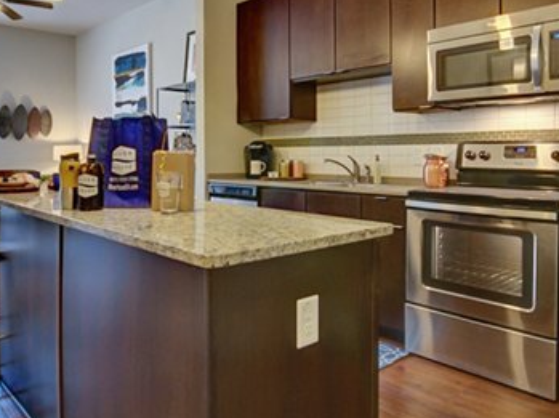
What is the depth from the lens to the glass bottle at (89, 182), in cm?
176.7
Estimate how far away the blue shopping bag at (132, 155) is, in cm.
183.3
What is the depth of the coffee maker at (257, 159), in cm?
432.4
